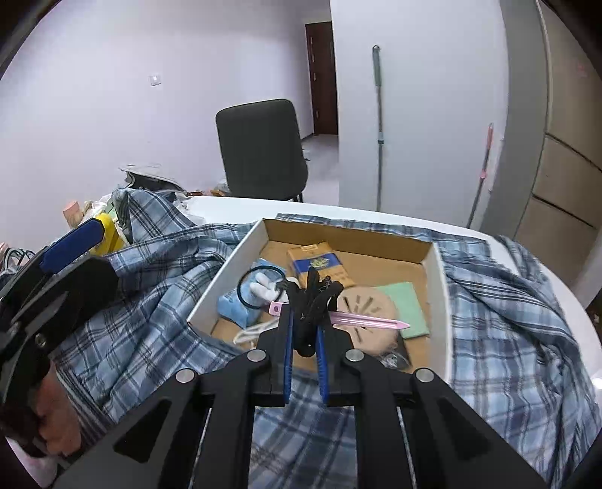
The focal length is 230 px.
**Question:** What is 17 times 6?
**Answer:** 17 times 6 is 102.

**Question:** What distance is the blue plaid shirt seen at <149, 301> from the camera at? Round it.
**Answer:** 24 cm.

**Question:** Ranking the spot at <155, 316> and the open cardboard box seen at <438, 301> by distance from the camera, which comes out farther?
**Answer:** The spot at <155, 316>.

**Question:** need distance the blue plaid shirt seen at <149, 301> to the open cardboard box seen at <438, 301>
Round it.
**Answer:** 34 cm.

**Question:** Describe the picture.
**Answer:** Black gripper jaws hold a thin pink item over an open cardboard box of small objects, resting on blue plaid fabric on a white table.

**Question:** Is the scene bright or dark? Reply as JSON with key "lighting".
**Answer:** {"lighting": "bright"}

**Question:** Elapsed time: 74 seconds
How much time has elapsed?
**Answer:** 74 seconds

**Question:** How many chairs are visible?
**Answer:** There is one chair visible.

